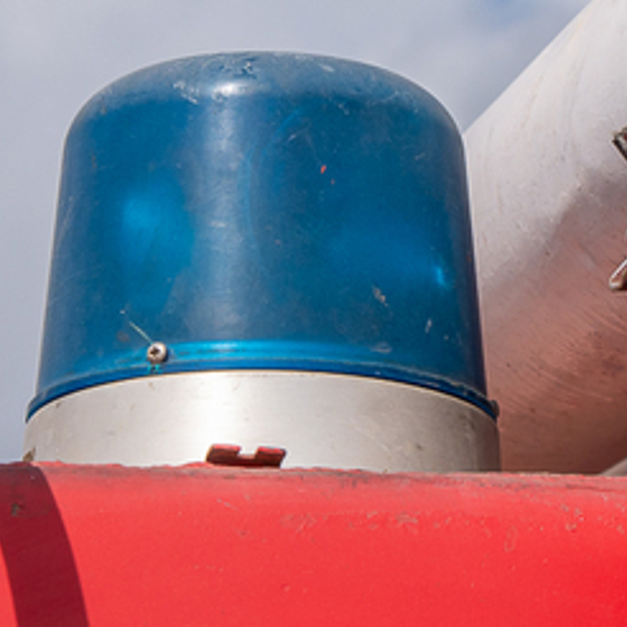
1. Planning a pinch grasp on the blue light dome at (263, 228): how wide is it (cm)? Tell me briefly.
Something like 16.0 cm.
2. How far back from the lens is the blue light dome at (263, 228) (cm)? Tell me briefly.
About 86.0 cm.
